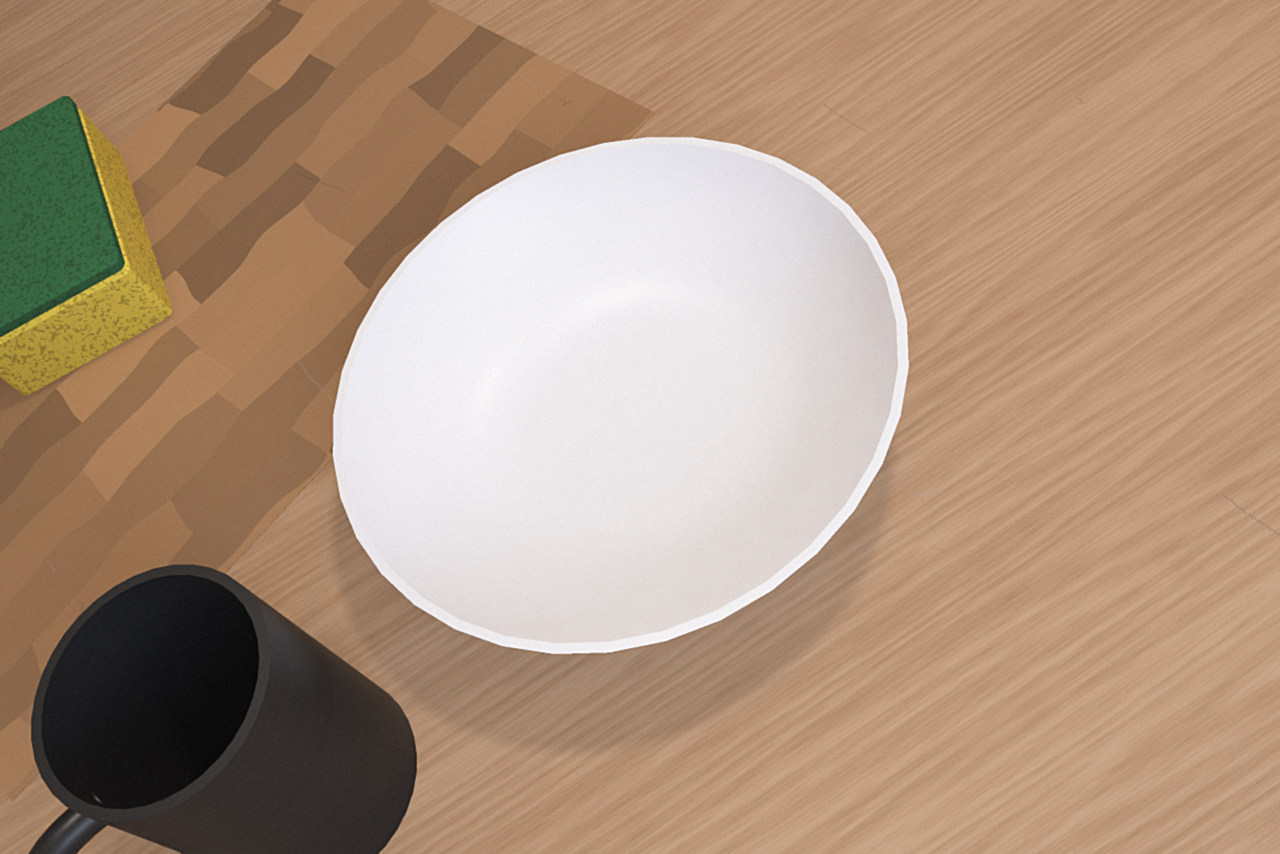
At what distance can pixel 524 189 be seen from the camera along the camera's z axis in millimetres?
464

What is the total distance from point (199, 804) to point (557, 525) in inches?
5.81

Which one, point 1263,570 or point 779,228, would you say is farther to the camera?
point 779,228

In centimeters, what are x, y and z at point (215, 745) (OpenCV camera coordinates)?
(-13.3, 10.0, 41.5)

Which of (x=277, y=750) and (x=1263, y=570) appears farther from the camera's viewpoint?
(x=1263, y=570)

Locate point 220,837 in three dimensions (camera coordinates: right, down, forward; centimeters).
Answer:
(-10.8, 10.6, 34.2)

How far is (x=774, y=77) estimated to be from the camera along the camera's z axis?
0.507 metres

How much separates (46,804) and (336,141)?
0.278 m

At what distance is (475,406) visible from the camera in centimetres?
45.8

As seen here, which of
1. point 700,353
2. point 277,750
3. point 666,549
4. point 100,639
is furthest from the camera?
point 700,353

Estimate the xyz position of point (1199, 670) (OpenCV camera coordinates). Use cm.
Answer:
(15.3, 6.6, 36.2)

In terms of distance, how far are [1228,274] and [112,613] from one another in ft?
1.138

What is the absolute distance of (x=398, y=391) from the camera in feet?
1.476

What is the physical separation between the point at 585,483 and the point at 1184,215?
214 mm

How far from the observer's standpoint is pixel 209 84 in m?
0.592

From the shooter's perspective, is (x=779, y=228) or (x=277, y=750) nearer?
(x=277, y=750)

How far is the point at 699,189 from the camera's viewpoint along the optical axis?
455mm

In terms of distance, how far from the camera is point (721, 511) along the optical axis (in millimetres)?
418

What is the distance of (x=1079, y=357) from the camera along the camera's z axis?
417 mm

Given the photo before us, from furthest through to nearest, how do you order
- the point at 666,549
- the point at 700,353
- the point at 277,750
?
the point at 700,353 > the point at 666,549 > the point at 277,750

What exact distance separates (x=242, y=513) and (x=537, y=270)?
5.35 inches

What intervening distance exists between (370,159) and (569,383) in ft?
0.502

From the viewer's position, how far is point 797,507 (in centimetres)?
40.0
